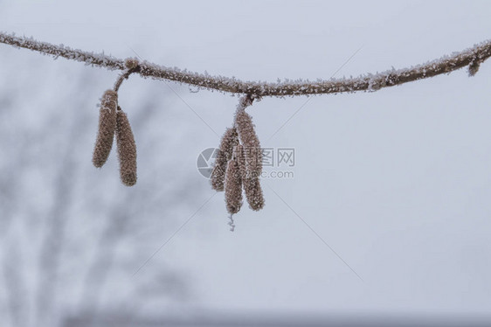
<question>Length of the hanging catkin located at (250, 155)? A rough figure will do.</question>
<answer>3 cm.</answer>
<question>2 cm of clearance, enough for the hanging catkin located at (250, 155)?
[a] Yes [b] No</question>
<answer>[a]</answer>
